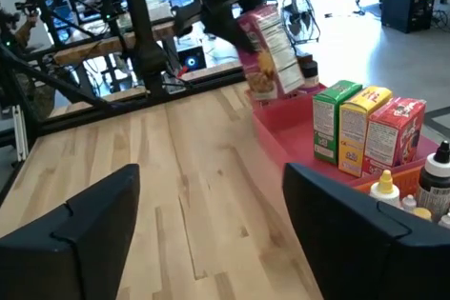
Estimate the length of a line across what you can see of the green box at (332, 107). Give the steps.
Actual span ≈ 13.5 cm
Opposite edges: (316, 157), (341, 80)
Span in pixels = sqrt((341 - 316)^2 + (157 - 80)^2) = 81 px
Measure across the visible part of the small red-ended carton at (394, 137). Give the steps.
Actual span ≈ 7.0 cm
Opposite edges: (367, 134), (417, 141)
Span in pixels = sqrt((417 - 367)^2 + (141 - 134)^2) = 50 px
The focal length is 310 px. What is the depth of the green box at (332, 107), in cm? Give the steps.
Depth = focal length * actual span / span in pixels = 310 * 13.5 / 81 = 51.7 cm
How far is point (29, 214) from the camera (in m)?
0.588
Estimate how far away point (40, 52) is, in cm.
188.8
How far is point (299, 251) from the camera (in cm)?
40.1
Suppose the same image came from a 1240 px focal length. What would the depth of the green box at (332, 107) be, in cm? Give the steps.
Depth = focal length * actual span / span in pixels = 1240 * 13.5 / 81 = 206.7 cm
